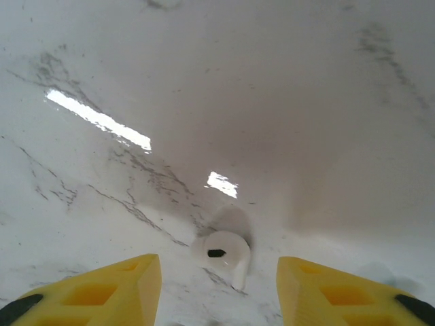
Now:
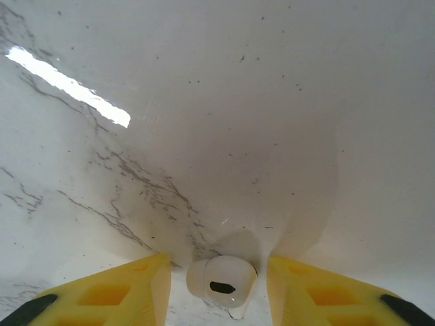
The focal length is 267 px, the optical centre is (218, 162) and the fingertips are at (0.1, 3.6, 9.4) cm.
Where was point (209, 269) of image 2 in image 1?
[207, 245]
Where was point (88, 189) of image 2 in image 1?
[110, 181]
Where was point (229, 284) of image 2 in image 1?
[225, 257]
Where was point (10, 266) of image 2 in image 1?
[55, 253]
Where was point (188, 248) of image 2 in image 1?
[190, 227]
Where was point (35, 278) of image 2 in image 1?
[74, 263]
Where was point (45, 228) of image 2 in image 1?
[80, 217]
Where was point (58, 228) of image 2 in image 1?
[89, 216]
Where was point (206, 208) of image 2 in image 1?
[201, 190]
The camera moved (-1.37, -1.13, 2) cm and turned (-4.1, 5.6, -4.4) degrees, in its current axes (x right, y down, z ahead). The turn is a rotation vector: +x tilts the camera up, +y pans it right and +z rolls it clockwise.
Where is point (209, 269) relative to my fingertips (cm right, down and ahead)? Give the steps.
In image 1: (207, 245)
Lens distortion: small
Without the rotation = (207, 245) rotated by (4.1, -5.6, 4.4) degrees = (176, 223)
Disparity in y = 223 - 269 = -46 px
Pixels from centre = 223 - 162 = 61 px
Depth = (focal length · move down - pixels from centre · move ahead) / disparity = (267 · (-1.13) - 61 · 2) / (-46) = (-301.71 - 122) / (-46) = -423.71 / (-46) = 9.2 cm
Right of the camera = (x - centre x) · depth / focal length = (209 - 218) · 9.2 / 267 = -0.3 cm
Down from the camera = (y - centre y) · depth / focal length = (269 - 162) · 9.2 / 267 = 3.7 cm
Offset = (right, down, depth) - fingertips = (-0.3, 3.7, 9.2) - (0.1, 3.6, 9.4) = (-0.4, 0.1, -0.2) cm
Between the fingers? yes
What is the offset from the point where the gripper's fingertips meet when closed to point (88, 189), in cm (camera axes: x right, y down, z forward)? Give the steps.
In image 1: (110, 181)
Lens distortion: small
Without the rotation = (110, 181) rotated by (4.1, -5.6, 4.4) degrees = (78, 153)
Disparity in y = 153 - 189 = -36 px
Pixels from centre = 153 - 162 = -9 px
Depth = (focal length · move down - pixels from centre · move ahead) / disparity = (267 · (-1.13) - (-9) · 2) / (-36) = (-301.71 - (-18)) / (-36) = -283.71 / (-36) = 7.9 cm
Right of the camera = (x - centre x) · depth / focal length = (88 - 218) · 7.9 / 267 = -3.8 cm
Down from the camera = (y - centre y) · depth / focal length = (189 - 162) · 7.9 / 267 = 0.8 cm
Offset = (right, down, depth) - fingertips = (-3.8, 0.8, 7.9) - (0.1, 3.6, 9.4) = (-3.9, -2.8, -1.5) cm
Between the fingers? no
